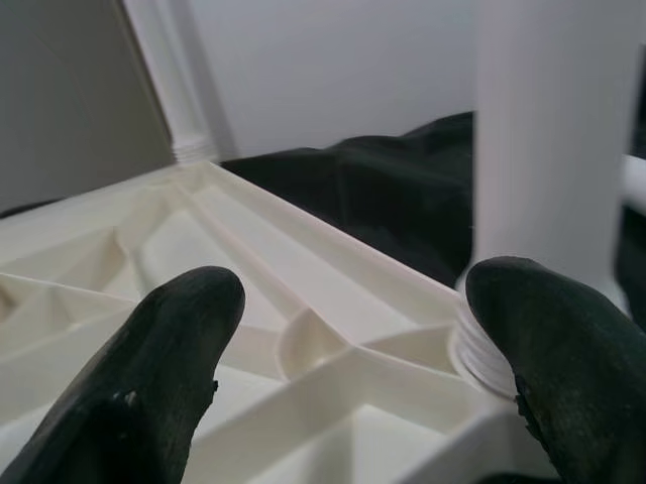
depth of the surface at 138,193
Use cm. Roughly is fine.
=> 43 centimetres.
For this image, determine the depth of the surface at 298,105. Use cm. Roughly is fine.
=> 54 centimetres.
Tell me if the surface at 588,87 is farther away than the surface at 393,294. Yes or no?
=> No.
Estimate how far the surface at 393,294 lies from the surface at 588,87 in the physical scene. Use cm. Roughly is fine.
=> 12 centimetres.
camera to the surface at 119,234 distance pls
Use cm. Roughly is fine.
=> 39 centimetres.
Give the depth of the surface at 351,134 relative to the camera. Use cm. Roughly is fine.
=> 54 centimetres.
i need the depth for the surface at 580,298
Use cm. Roughly is fine.
=> 7 centimetres.
